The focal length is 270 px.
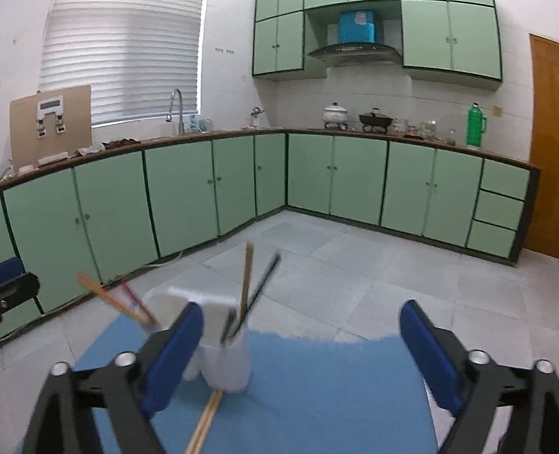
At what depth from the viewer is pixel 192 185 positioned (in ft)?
5.471

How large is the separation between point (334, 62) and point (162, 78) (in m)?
1.619

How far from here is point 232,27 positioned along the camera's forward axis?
2.085 metres

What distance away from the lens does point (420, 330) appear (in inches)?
3.49

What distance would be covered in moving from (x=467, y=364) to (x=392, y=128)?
92.51 inches

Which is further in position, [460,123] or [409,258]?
[460,123]

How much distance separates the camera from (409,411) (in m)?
0.269

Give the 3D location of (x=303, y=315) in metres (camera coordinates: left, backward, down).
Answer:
(-0.112, -1.207, 0.421)

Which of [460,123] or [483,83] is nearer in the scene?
[483,83]

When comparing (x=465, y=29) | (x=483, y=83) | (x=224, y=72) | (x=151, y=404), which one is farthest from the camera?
(x=224, y=72)

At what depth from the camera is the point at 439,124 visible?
6.395 ft

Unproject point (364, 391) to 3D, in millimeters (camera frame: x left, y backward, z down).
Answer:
(-119, -317, 238)

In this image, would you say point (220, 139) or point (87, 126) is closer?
point (87, 126)

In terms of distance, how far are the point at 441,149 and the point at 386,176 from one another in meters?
0.490

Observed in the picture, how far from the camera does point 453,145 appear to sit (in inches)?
60.31

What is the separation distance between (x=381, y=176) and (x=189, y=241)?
4.959 ft

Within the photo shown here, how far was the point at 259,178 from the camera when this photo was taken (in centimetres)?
220.0

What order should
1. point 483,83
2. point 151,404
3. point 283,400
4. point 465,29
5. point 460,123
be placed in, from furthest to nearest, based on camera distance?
point 460,123 > point 483,83 > point 465,29 > point 283,400 > point 151,404

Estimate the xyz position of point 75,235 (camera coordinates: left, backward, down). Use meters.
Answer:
(1.094, -1.106, 0.043)

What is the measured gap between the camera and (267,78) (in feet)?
8.508

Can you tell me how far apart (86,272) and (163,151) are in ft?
2.743

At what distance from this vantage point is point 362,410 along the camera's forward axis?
285mm

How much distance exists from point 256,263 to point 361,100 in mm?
1881
